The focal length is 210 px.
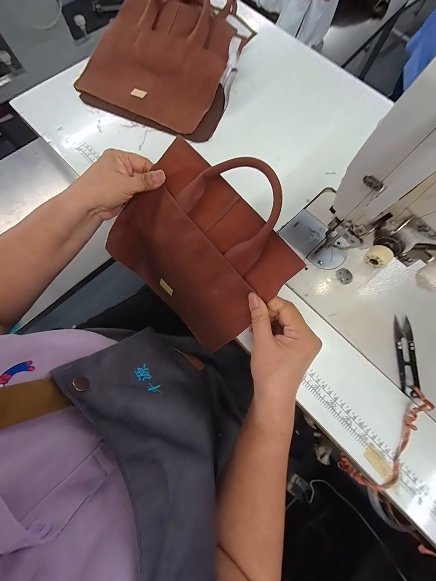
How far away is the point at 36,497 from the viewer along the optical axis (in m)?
0.139

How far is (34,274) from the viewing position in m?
0.290

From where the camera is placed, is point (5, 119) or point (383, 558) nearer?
point (383, 558)

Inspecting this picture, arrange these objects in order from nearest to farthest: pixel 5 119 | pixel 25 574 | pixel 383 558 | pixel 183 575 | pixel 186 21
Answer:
pixel 25 574 < pixel 183 575 < pixel 186 21 < pixel 383 558 < pixel 5 119

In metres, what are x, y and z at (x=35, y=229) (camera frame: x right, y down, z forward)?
(-0.229, -0.077, 0.269)

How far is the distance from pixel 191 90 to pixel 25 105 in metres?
0.325

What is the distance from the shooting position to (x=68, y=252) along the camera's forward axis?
0.997 ft

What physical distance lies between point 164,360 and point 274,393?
138 millimetres

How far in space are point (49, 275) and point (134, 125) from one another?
300 mm

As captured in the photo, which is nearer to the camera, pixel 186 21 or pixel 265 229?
pixel 265 229

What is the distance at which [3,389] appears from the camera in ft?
0.543

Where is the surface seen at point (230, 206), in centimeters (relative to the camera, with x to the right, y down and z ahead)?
(1.6, -10.8, 27.4)

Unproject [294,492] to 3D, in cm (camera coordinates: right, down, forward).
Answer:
(30.2, 79.6, 84.4)

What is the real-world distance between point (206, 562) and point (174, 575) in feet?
0.153

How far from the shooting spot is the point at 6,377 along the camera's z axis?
175 mm

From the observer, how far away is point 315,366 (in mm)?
284

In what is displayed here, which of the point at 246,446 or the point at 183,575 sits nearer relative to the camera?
the point at 183,575

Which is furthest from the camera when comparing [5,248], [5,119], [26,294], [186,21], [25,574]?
[5,119]

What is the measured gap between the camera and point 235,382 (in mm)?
407

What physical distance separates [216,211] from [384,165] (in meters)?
0.173

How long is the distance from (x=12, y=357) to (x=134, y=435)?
0.416ft

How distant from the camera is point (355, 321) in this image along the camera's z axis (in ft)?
0.987

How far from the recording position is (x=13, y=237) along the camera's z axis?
270mm
